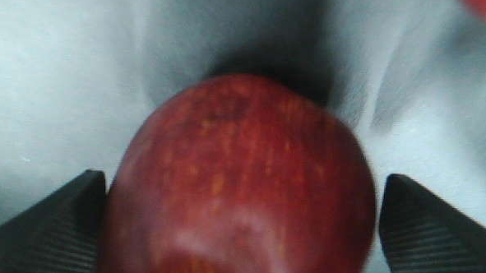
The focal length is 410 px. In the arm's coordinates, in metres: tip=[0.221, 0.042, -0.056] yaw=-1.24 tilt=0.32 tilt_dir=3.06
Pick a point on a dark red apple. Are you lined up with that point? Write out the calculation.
Dark red apple: at (242, 208)
Where the gripper would land: (262, 118)
Error right in the image ≈ 0.001 m
Error up in the image ≈ 0.026 m, ignoring height (the point only appears below the landing spot because of the viewpoint)
Image right, in the arm's axes = (cos(yaw), sin(yaw)) = (cos(-1.24), sin(-1.24)) = (0.325, -0.946)
Image up, in the arm's axes = (-sin(yaw), cos(yaw)) = (0.946, 0.325)
Move = error right · image right + error up · image up = 0.001 · (0.325, -0.946) + 0.026 · (0.946, 0.325) = (0.025, 0.008) m
New position = tip + move = (0.221, 0.042) + (0.025, 0.008) = (0.246, 0.050) m
Length of the move = √(0.025² + 0.008²) = 0.026 m
Lined up (within 0.02 m)? 0.026 ≥ 0.02, so no
